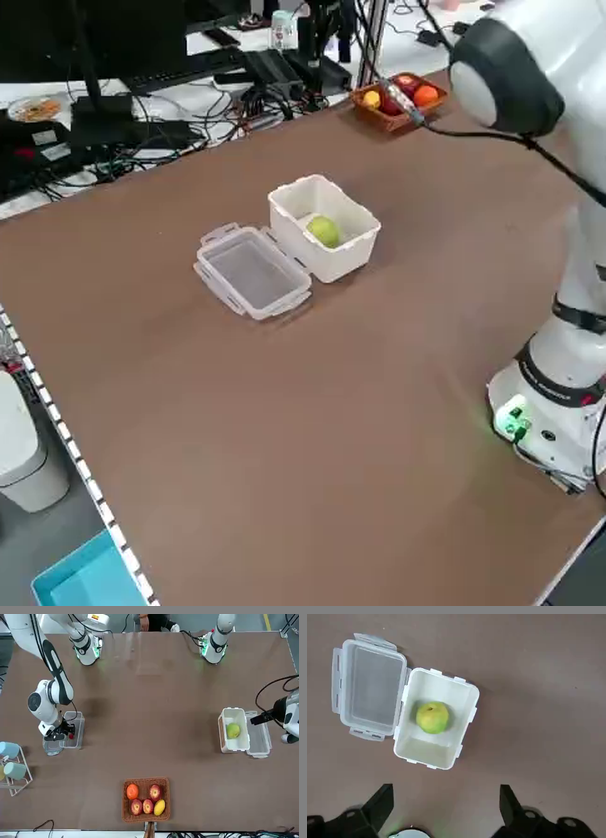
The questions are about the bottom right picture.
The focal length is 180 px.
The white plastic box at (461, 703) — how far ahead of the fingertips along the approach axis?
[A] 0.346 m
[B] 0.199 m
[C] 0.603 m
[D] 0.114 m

[A]

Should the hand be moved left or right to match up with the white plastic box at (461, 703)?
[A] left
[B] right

[B]

